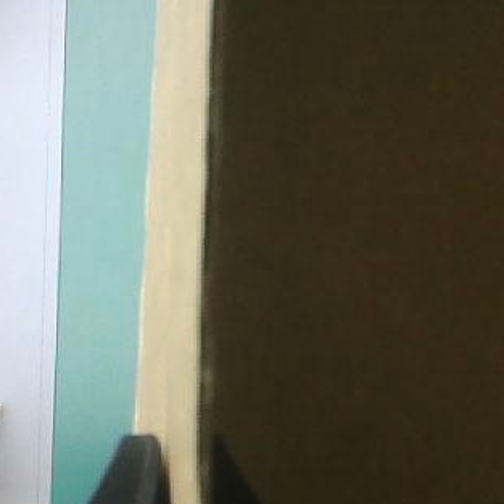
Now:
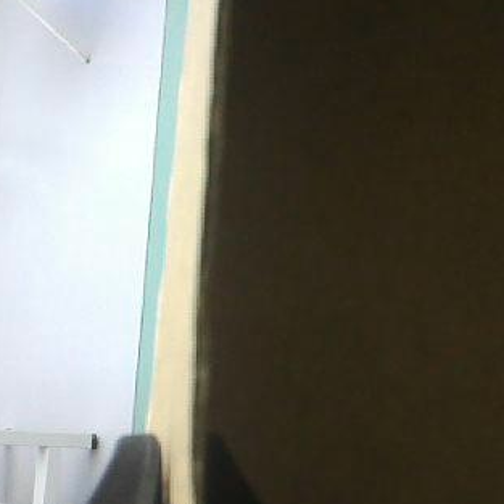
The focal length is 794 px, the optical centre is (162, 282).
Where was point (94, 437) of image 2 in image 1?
out of view
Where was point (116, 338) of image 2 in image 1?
[13, 304]
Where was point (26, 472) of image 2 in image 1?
out of view
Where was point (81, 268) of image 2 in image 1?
out of view
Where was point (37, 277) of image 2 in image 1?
out of view
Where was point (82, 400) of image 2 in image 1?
out of view
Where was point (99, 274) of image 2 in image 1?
out of view
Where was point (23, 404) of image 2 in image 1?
out of view
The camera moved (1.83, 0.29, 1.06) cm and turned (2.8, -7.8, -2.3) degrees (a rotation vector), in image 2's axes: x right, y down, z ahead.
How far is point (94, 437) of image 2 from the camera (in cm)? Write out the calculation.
Match in image 1: out of view, so can't triangulate
Estimated depth ≈ 271.9 cm
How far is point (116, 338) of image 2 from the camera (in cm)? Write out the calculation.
Match in image 1: (13, 304)
Lens distortion: small
Corrected for the turn = (13, 304) rotated by (-2.8, 7.8, 2.3) degrees = (121, 339)
Shift in x = 121 − 116 = 5 px, too small to triangulate
Estimated depth ≈ 267.8 cm
